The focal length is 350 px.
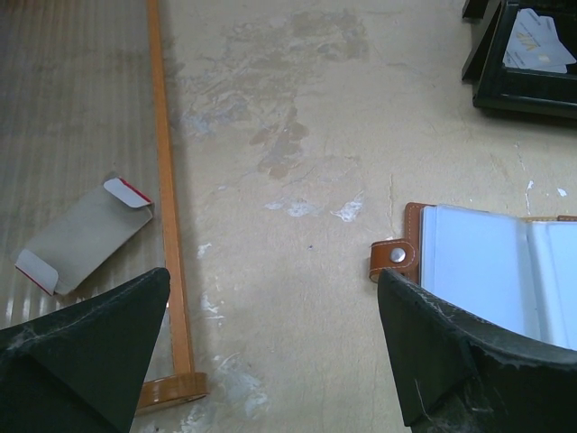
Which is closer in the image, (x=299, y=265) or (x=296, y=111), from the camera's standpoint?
(x=299, y=265)

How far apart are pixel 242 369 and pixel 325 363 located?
49 mm

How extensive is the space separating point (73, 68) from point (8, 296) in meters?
0.224

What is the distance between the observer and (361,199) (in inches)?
10.10

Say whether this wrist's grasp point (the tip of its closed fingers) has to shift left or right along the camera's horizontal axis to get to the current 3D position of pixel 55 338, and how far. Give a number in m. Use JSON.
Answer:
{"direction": "left", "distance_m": 0.044}

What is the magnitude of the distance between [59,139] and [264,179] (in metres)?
0.177

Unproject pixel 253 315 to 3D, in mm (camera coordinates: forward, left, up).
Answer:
(220, 25, -60)

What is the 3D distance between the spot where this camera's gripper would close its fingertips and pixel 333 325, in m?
0.085

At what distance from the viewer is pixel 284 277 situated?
231 mm

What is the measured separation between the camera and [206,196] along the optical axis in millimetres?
262

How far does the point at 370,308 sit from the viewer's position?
220 millimetres

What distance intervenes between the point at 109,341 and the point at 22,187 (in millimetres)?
232

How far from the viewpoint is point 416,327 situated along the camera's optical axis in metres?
0.104

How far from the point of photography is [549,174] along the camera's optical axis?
26.2 cm

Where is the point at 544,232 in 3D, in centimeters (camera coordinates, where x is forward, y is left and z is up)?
(22.9, -16.6, -0.8)

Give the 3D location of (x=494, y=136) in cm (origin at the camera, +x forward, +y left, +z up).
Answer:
(28.0, -16.3, 6.7)

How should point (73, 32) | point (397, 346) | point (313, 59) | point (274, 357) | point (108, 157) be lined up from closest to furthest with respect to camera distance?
1. point (397, 346)
2. point (274, 357)
3. point (108, 157)
4. point (313, 59)
5. point (73, 32)

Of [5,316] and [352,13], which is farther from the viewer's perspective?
[352,13]

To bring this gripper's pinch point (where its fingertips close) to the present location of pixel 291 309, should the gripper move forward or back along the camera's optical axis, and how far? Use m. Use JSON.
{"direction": "forward", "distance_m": 0.073}

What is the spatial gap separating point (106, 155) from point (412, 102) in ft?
0.848

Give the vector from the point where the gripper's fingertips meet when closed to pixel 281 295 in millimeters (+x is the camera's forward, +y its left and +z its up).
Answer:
(77, -1, -24)

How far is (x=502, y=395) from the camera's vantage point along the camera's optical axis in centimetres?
6.3

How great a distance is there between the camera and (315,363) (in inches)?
8.10

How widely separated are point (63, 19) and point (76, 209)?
25.6cm

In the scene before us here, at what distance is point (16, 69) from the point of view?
1.062 feet

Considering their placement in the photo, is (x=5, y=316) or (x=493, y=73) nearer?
(x=5, y=316)

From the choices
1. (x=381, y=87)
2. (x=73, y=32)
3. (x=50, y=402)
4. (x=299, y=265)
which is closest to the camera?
(x=50, y=402)
